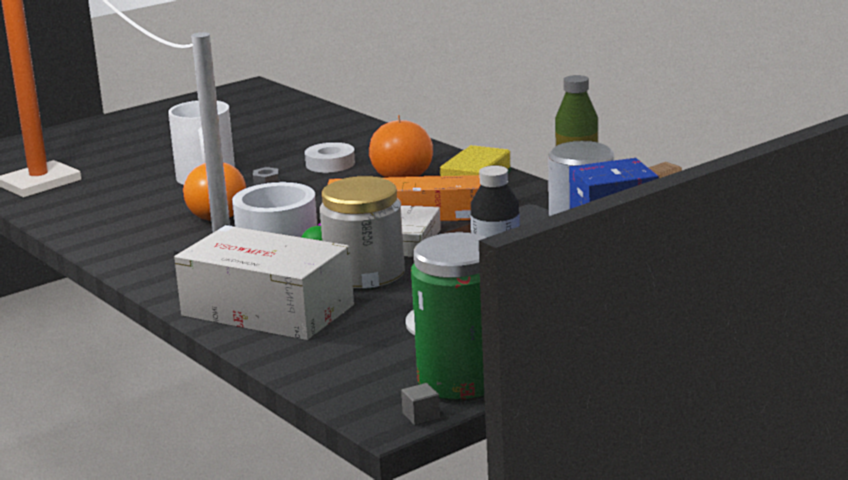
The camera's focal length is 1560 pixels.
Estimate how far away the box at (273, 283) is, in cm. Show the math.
True span: about 18.6 cm
Opposite edges: (176, 268), (352, 296)
Apparent span = sqrt((352 - 176)^2 + (296 - 268)^2) = 178 px
Depth = focal length * true span / apparent span = 1560 * 18.6 / 178 = 163.0 cm
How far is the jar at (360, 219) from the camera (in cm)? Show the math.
True span: about 12.5 cm
Opposite edges: (358, 177), (366, 290)
Apparent span = sqrt((366 - 358)^2 + (290 - 177)^2) = 113 px
Depth = focal length * true span / apparent span = 1560 * 12.5 / 113 = 172.6 cm
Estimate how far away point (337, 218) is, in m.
1.666
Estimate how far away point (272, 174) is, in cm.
201.3
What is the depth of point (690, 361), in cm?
129.7
